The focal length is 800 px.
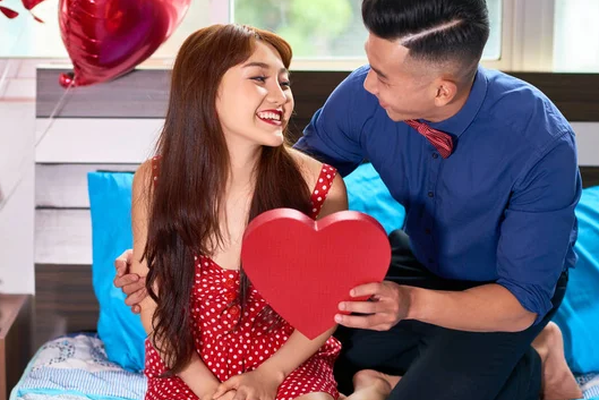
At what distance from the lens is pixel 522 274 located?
4.99 ft

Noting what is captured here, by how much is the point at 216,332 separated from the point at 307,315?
0.27 m

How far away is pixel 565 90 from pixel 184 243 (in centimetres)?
132

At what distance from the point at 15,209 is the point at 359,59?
3.85 feet

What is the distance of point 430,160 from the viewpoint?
5.48 feet

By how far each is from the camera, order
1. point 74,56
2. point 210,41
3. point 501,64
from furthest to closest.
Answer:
point 501,64
point 74,56
point 210,41

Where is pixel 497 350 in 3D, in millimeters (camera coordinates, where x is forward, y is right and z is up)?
(1676, 414, -315)

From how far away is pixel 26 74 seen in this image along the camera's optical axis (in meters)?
2.46

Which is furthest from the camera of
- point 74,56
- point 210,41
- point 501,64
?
point 501,64

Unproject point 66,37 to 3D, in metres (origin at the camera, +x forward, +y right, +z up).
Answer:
(2.04, -0.60, 0.42)

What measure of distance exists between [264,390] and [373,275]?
1.10 ft

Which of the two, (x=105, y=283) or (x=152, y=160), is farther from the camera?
(x=105, y=283)

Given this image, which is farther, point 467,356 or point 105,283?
point 105,283

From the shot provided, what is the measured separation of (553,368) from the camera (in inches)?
73.7

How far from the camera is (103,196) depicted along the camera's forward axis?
216 cm

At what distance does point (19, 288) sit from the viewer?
2.50 m

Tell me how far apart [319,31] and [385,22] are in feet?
3.61

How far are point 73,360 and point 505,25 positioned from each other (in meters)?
1.62

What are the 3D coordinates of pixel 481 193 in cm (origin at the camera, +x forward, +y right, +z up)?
(160, 36, 1)

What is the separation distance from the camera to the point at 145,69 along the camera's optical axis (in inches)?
91.5

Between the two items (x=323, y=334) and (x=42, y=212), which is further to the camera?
(x=42, y=212)

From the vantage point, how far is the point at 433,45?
1442mm

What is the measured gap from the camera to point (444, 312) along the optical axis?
147cm
